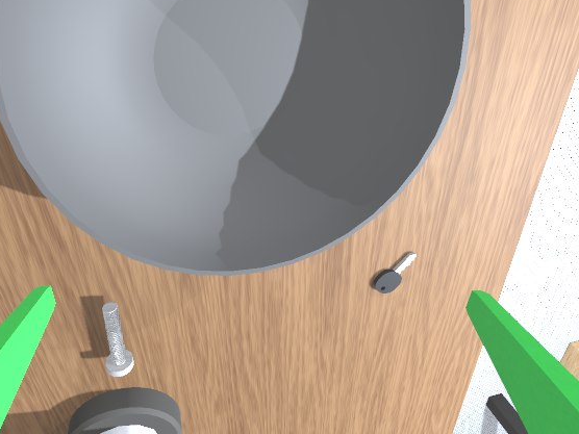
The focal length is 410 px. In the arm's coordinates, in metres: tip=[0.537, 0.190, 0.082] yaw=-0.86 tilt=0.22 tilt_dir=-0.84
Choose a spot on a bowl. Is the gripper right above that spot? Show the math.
Bowl: at (225, 83)
Going straight down, the gripper lands at: (190, 92)
Gap right in the picture: about 0.019 m
Gap up in the picture: about 0.004 m
Picture right, in the arm's axes = (cos(yaw), sin(yaw)) = (cos(-0.86), sin(-0.86)) = (0.652, -0.758)
Picture up, in the arm's axes = (-sin(yaw), cos(yaw)) = (0.758, 0.652)
Move = gap right * picture right + gap up * picture up = 0.019 * (0.652, -0.758) + 0.004 * (0.758, 0.652) = (0.015, -0.012) m
Goal = tip + move = (0.537, 0.190) + (0.015, -0.012) = (0.552, 0.178) m
Length of the move = sqrt(0.015^2 + (-0.012)^2) = 0.019 m
Lined up (within 0.02 m)? 0.019 < 0.02, so yes
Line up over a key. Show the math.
Key: at (392, 275)
Going straight down, the gripper lands at: (190, 92)
Gap right in the picture: about 0.150 m
Gap up in the picture: about -0.153 m
Picture right, in the arm's axes = (cos(yaw), sin(yaw)) = (cos(-0.86), sin(-0.86)) = (0.652, -0.758)
Picture up, in the arm's axes = (-sin(yaw), cos(yaw)) = (0.758, 0.652)
Move = gap right * picture right + gap up * picture up = 0.150 * (0.652, -0.758) + (-0.153) * (0.758, 0.652) = (-0.018, -0.213) m
Goal = tip + move = (0.537, 0.190) + (-0.018, -0.213) = (0.519, -0.023) m
Length of the move = sqrt((-0.018)^2 + (-0.213)^2) = 0.214 m
Lined up before the move (within 0.02 m)? 0.214 >= 0.02, so no
